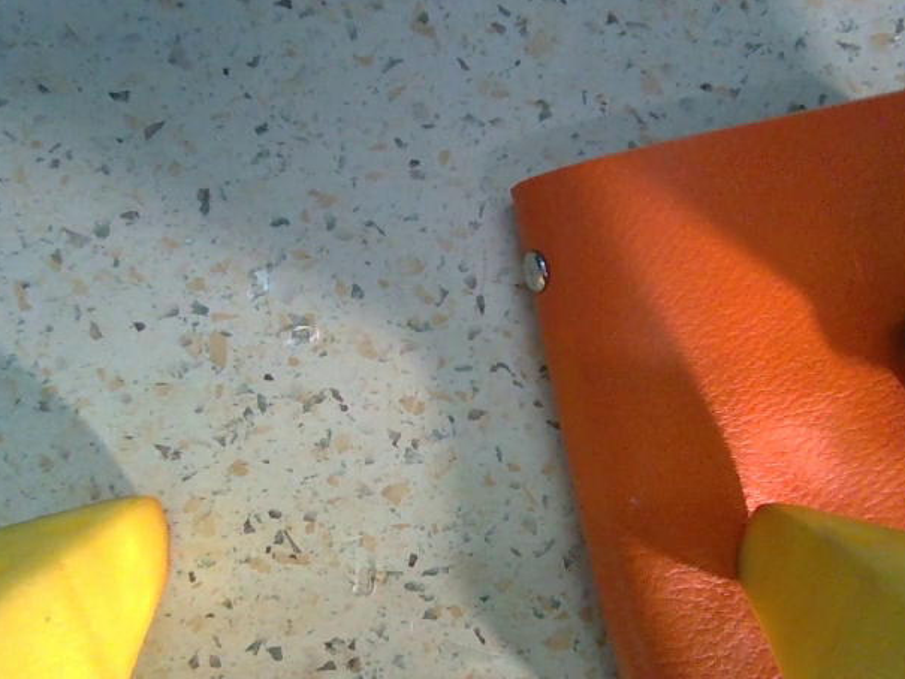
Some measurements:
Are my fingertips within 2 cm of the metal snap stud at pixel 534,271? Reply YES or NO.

NO.

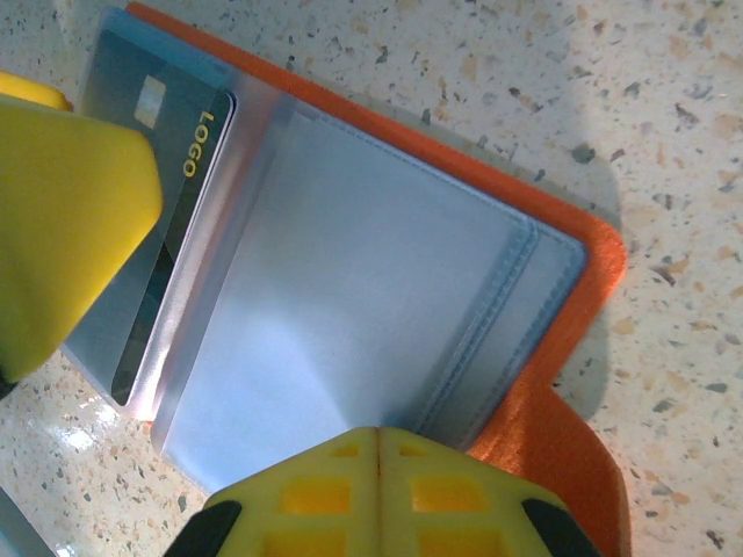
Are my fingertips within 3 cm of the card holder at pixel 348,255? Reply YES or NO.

NO.

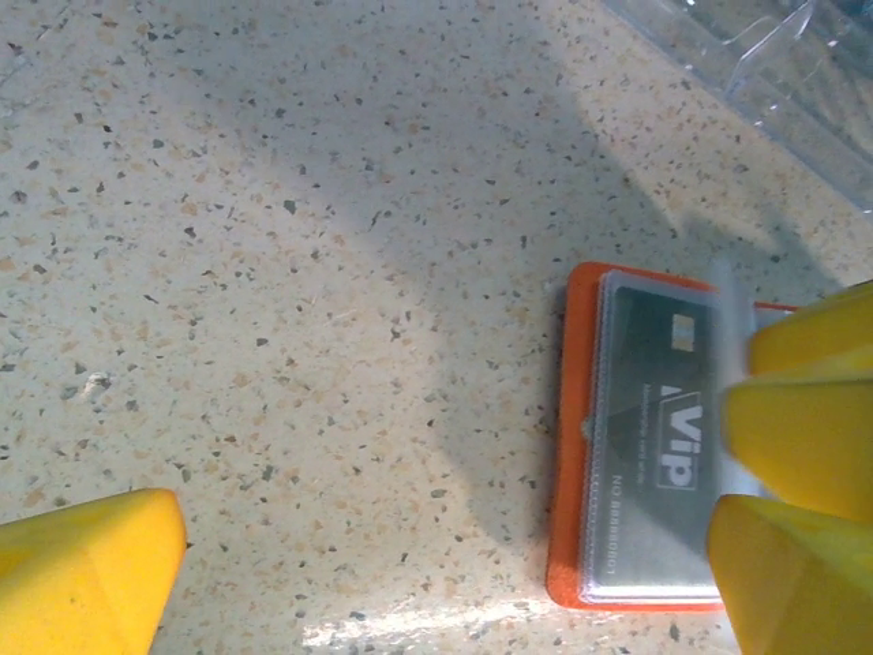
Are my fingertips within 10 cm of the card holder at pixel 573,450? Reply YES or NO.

YES.

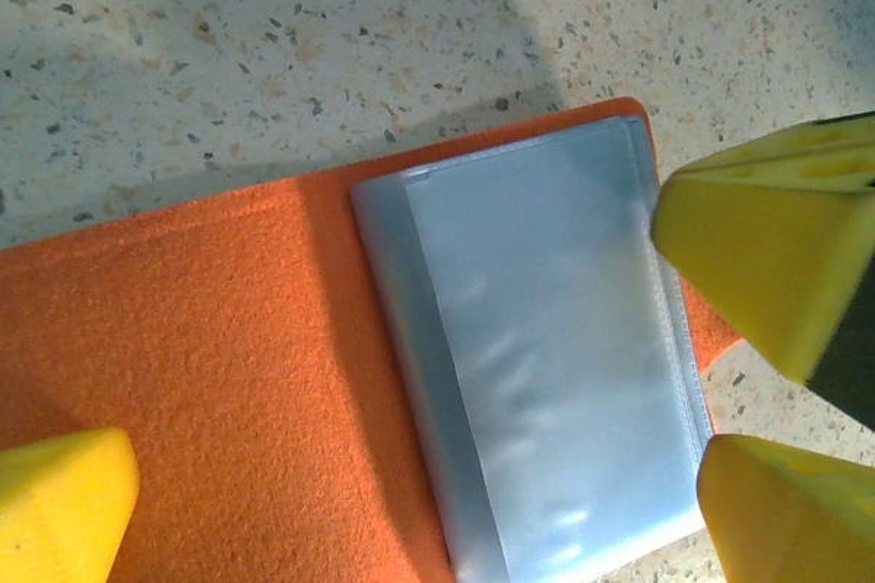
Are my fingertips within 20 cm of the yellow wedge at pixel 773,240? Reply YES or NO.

YES.

